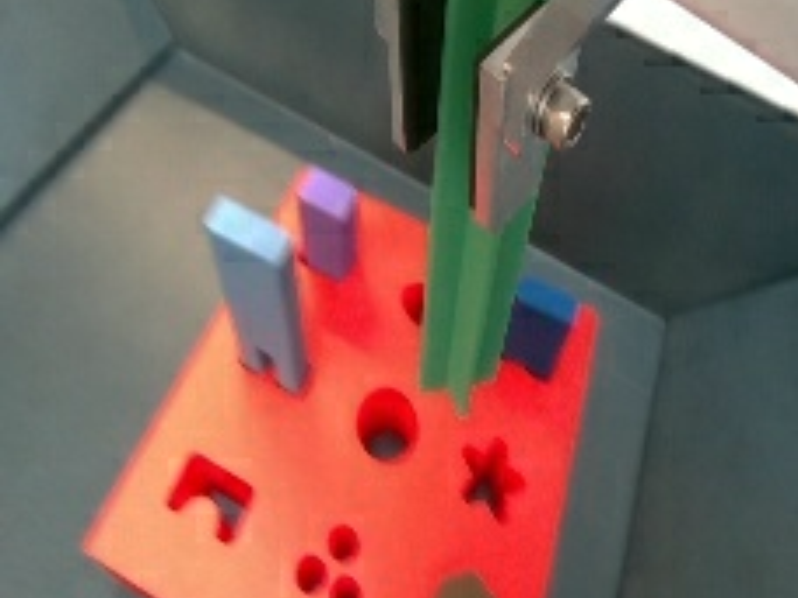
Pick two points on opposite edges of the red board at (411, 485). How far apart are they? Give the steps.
True size ≈ 23.1 cm
Endpoints: (184, 370), (552, 557)
Size in the image = √((552 - 184)² + (557 - 370)²) = 413 px
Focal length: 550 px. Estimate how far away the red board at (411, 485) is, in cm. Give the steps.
Distance = focal length × true size / size in the image = 550 × 23.1 / 413 = 30.8 cm
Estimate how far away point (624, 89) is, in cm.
37.4
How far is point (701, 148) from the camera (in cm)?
37.1
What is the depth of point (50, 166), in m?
0.445
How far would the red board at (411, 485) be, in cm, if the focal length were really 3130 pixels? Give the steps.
Distance = focal length × true size / size in the image = 3130 × 23.1 / 413 = 175.1 cm
